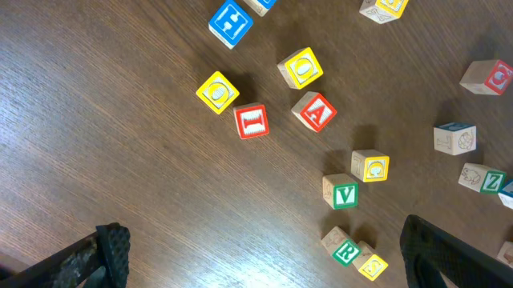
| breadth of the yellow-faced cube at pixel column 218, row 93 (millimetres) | 30 |
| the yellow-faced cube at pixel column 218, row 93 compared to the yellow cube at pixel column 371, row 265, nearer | yellow-faced cube |
